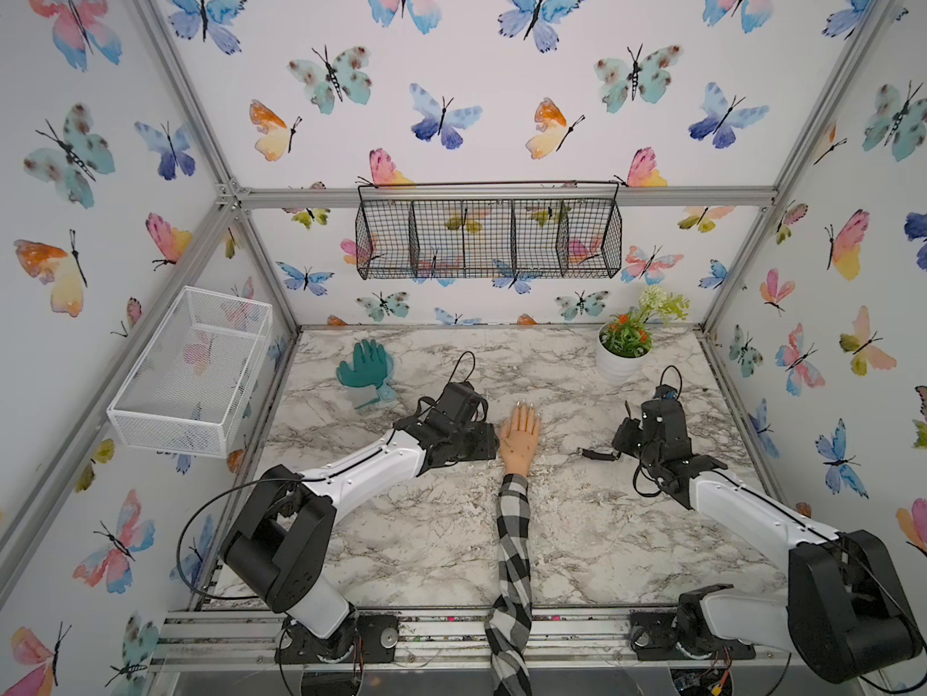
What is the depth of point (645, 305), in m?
1.04
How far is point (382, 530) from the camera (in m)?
0.88
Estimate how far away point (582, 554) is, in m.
0.85
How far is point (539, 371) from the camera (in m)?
1.14
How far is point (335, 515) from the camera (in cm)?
45.9
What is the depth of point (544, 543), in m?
0.86
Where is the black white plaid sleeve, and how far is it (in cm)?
(514, 604), 74.5 cm
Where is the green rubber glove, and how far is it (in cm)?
(373, 365), 114.1 cm
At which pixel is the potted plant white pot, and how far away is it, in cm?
(625, 340), 99.8 cm
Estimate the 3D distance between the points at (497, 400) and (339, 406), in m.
0.39
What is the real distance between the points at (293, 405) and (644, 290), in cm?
89.4
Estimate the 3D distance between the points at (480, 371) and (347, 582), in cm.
56.4
